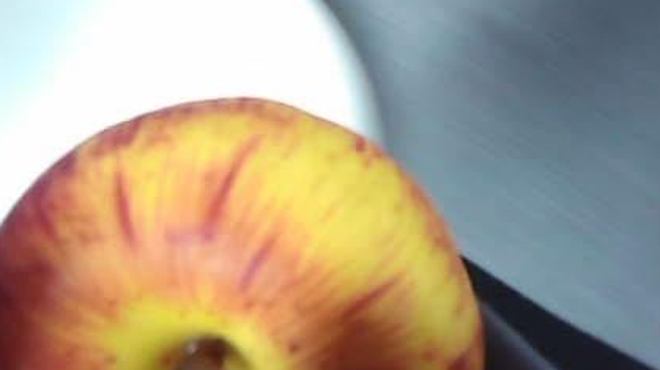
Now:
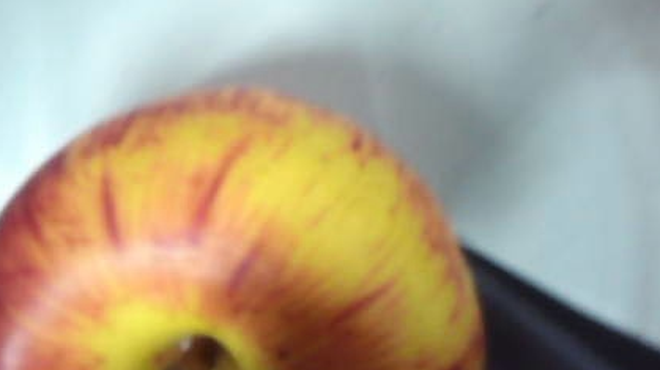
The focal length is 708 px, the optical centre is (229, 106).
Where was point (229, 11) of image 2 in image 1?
[123, 41]
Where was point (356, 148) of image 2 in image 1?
moved
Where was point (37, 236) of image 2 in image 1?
moved
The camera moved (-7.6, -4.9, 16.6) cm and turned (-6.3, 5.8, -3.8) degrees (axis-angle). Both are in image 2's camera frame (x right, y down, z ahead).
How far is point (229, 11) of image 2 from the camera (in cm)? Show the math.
Match in image 1: (123, 41)
Lens distortion: small
With the camera's turn undone = (123, 41) rotated by (6.3, -5.8, 3.8) degrees = (53, -50)
Disparity in x = 53 - 229 = -176 px
Pixels from centre = 53 - 229 = -176 px
Depth = (focal length * move right - pixels from centre * move ahead) / disparity = (708 * (-7.6) - (-176) * 16.6) / (-176) = (-5380.8 - (-2921.6)) / (-176) = -2459.2 / (-176) = 14.0 cm
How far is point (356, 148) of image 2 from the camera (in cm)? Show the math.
Match in image 1: it moved, so can't triangulate
Estimated depth ≈ 8.4 cm
